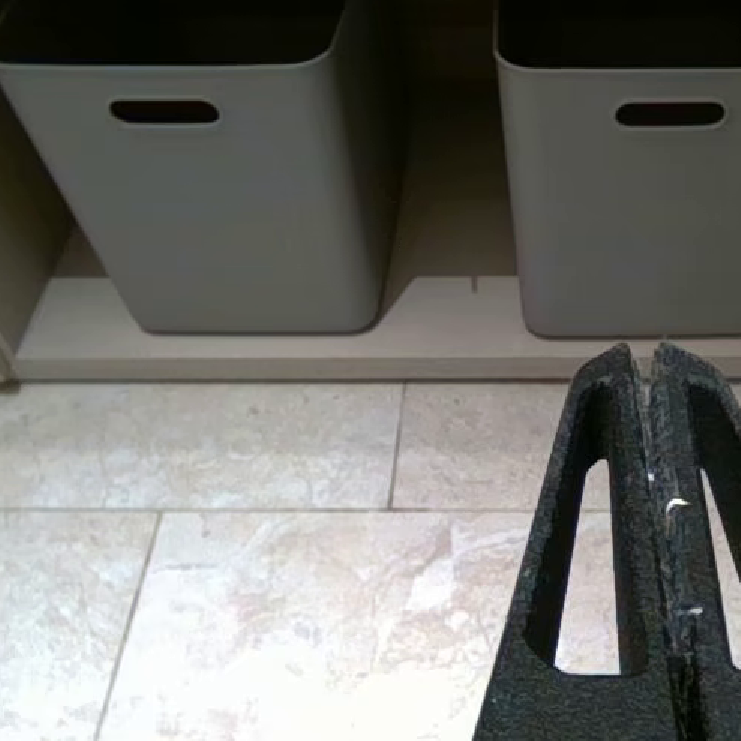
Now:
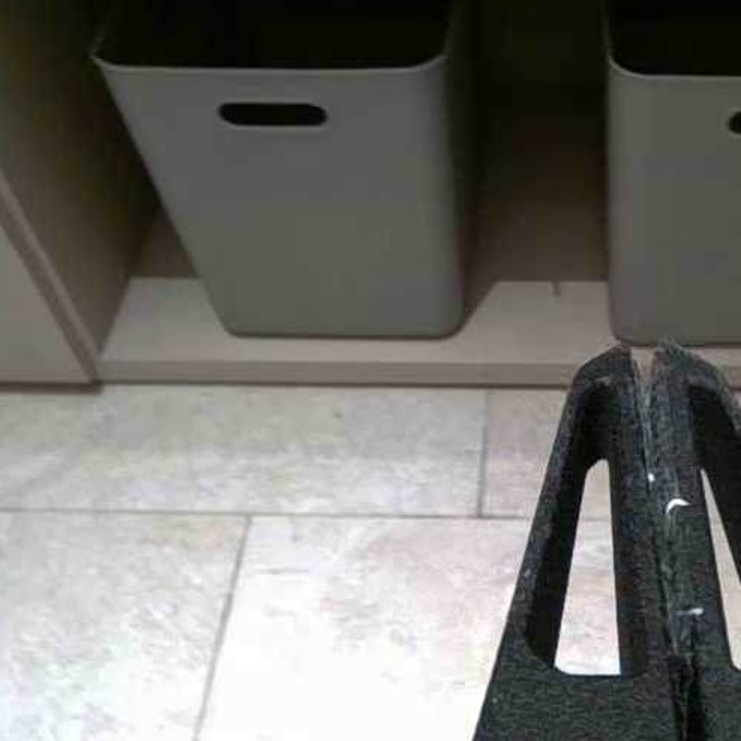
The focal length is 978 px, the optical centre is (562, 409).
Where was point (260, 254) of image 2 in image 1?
[166, 251]
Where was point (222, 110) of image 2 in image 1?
[114, 107]
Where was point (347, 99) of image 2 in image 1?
[239, 96]
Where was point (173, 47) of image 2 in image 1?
[74, 46]
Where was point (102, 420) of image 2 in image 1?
[18, 419]
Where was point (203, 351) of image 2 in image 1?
[118, 350]
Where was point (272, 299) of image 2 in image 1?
[183, 296]
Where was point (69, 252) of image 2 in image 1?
out of view
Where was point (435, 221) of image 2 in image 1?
[338, 216]
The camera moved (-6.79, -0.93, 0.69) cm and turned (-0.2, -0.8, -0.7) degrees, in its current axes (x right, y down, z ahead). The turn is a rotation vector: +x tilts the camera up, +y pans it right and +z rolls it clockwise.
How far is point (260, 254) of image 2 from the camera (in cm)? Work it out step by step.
Same point in image 1: (166, 251)
Lens distortion: small
Without the rotation = (166, 251) rotated by (0.2, 0.8, 0.7) degrees = (184, 244)
Parallax in x = 184 - 260 = -76 px
Pixels from centre = 184 - 562 = -378 px
Depth = (focal length * move right - pixels from centre * move ahead) / parallax = (978 * (-6.79) - (-378) * 0.69) / (-76) = (-6640.62 - (-260.82)) / (-76) = -6379.8 / (-76) = 83.9 cm
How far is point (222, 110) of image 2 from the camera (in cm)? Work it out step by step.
Same point in image 1: (114, 107)
Lens distortion: small
Without the rotation = (114, 107) rotated by (0.2, 0.8, 0.7) degrees = (134, 100)
Parallax in x = 134 - 222 = -88 px
Pixels from centre = 134 - 562 = -428 px
Depth = (focal length * move right - pixels from centre * move ahead) / parallax = (978 * (-6.79) - (-428) * 0.69) / (-88) = (-6640.62 - (-295.32)) / (-88) = -6345.3 / (-88) = 72.1 cm
